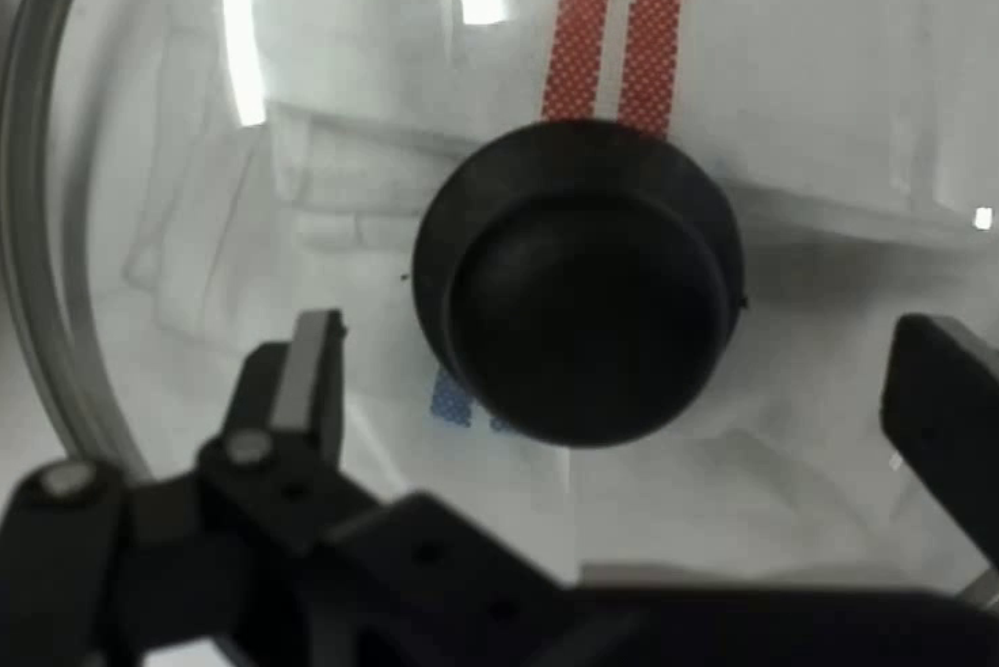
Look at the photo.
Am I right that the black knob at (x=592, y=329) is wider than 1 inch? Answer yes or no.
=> Yes
